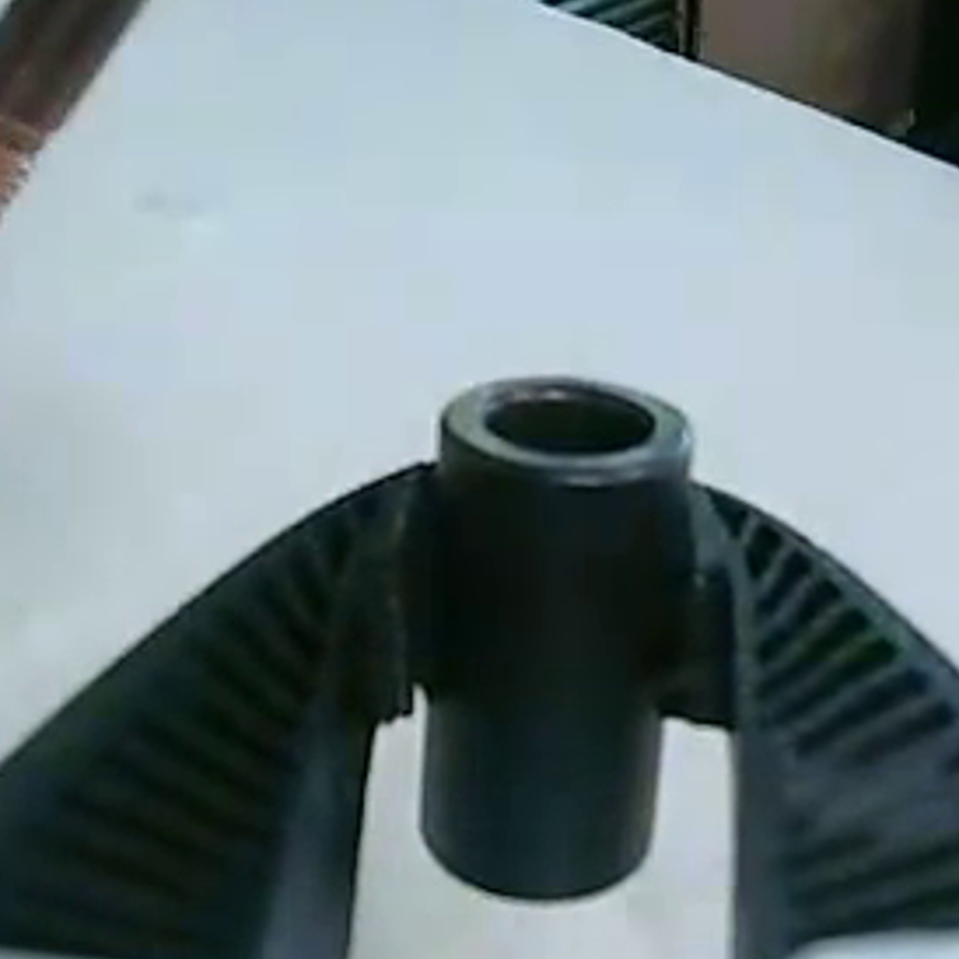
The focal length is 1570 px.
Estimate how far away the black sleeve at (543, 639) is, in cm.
13.0
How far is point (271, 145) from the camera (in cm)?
46.0
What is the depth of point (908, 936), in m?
0.079
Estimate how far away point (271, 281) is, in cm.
39.8
